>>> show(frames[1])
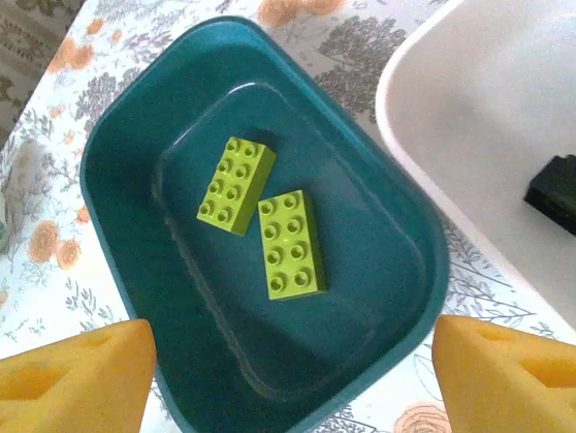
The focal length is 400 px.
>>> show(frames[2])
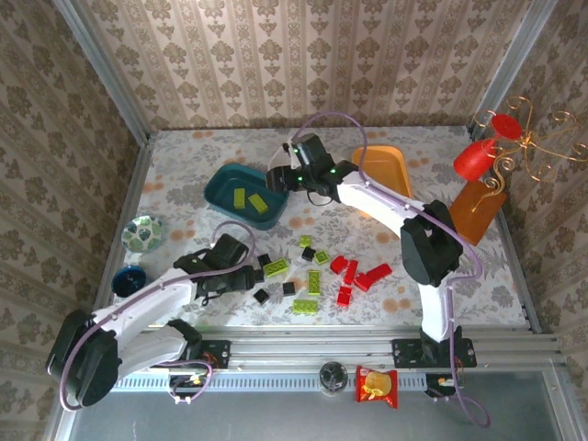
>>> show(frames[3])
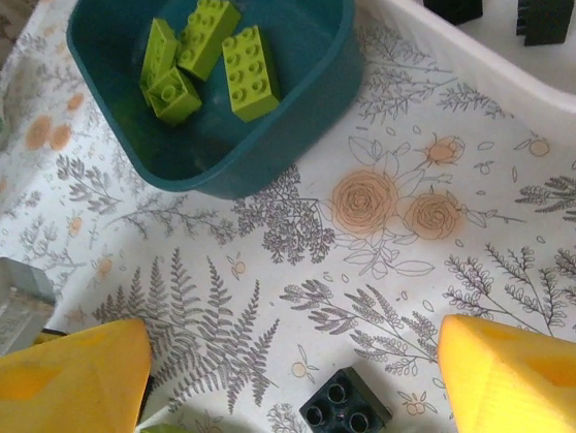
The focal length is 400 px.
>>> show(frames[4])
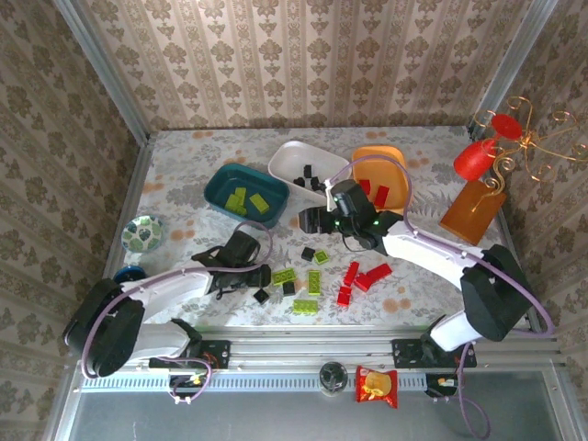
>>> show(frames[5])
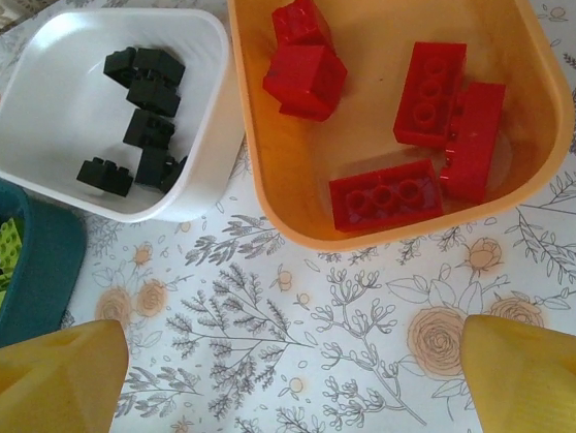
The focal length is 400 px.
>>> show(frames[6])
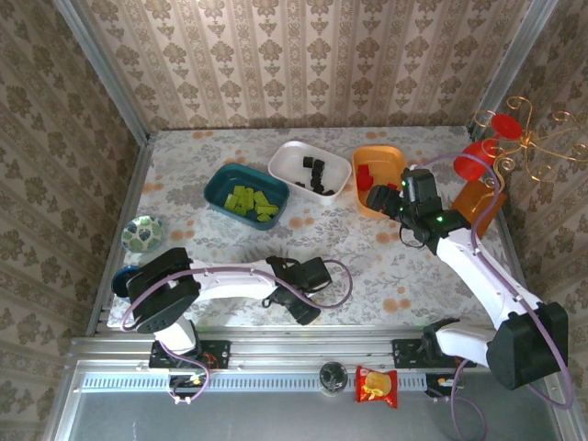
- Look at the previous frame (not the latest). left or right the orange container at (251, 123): left
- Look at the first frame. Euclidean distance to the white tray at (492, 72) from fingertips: 8.7 inches
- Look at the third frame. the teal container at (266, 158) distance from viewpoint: 9.3 inches
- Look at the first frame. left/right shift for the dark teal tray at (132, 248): left by 4.1 inches
